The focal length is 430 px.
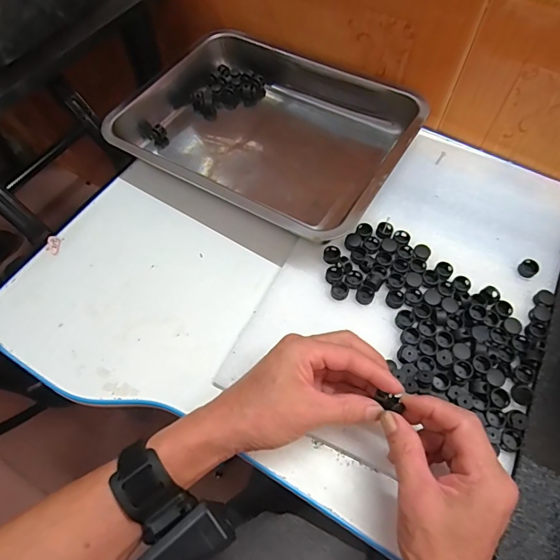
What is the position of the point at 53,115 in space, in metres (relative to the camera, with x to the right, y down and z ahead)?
(-0.673, -0.489, 1.286)

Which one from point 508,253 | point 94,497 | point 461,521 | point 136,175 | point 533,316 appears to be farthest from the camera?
point 136,175

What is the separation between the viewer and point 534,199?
48.4 cm

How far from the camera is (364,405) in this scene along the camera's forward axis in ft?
1.067

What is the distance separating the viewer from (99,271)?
17.60 inches

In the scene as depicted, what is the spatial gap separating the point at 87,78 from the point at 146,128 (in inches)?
12.76

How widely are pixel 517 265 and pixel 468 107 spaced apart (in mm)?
197

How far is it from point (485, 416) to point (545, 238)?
0.216m

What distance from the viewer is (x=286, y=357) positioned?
1.051 ft

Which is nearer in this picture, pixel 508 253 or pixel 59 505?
pixel 59 505

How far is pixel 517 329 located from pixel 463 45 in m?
0.300

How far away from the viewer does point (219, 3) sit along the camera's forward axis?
1.877 feet

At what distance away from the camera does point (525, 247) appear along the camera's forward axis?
452mm

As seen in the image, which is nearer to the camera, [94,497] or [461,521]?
[461,521]

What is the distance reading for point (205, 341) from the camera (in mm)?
409

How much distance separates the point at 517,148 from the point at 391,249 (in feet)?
0.717

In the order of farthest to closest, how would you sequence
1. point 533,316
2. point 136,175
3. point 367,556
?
1. point 136,175
2. point 533,316
3. point 367,556

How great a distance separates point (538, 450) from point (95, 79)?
0.841m

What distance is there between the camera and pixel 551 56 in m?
0.422

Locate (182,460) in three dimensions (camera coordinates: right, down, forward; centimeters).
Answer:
(-6.9, 12.9, 31.0)

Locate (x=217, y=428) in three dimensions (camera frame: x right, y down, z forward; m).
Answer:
(-0.045, 0.107, 0.312)

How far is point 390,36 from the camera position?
1.601 feet

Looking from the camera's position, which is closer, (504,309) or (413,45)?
(504,309)
